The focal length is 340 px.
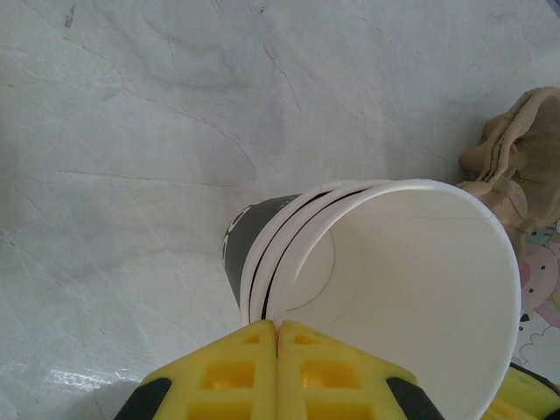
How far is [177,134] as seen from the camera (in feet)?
0.702

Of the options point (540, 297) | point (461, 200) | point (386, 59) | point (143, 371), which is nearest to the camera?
point (461, 200)

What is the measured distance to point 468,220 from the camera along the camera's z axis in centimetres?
11.2

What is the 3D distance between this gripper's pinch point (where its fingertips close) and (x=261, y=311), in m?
0.013

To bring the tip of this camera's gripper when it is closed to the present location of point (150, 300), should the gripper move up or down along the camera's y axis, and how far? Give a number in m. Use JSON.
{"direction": "down", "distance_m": 0.023}

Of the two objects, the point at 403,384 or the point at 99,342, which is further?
the point at 99,342

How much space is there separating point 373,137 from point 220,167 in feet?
0.420

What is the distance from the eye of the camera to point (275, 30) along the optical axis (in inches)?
9.08

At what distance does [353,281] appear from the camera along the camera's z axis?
186 millimetres

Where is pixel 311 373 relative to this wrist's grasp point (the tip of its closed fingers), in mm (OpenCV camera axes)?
(7, -2, -22)

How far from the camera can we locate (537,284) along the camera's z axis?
30.0cm

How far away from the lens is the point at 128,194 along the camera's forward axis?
207mm

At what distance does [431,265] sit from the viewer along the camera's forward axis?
13.9 cm

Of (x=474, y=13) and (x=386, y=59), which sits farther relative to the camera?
(x=474, y=13)

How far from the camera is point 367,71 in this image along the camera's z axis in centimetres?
26.5

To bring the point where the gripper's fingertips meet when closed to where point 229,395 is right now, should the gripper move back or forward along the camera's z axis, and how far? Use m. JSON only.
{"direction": "back", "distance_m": 0.034}

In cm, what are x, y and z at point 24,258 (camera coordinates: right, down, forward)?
(-14.0, 2.6, 19.0)

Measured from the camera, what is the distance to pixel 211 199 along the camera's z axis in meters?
0.229

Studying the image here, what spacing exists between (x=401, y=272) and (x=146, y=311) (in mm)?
159

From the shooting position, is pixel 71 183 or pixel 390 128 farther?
pixel 390 128

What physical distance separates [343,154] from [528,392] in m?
0.179

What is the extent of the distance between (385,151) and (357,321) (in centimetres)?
15.9

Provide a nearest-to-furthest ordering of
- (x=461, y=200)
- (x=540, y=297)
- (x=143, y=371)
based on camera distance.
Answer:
(x=461, y=200) → (x=143, y=371) → (x=540, y=297)

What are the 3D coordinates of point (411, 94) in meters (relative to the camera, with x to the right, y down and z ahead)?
(0.114, -0.098, 0.285)

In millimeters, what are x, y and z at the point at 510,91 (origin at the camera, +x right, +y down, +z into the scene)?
(233, -118, 336)

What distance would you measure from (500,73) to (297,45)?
0.719 feet

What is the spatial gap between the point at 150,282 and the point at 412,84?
25.5cm
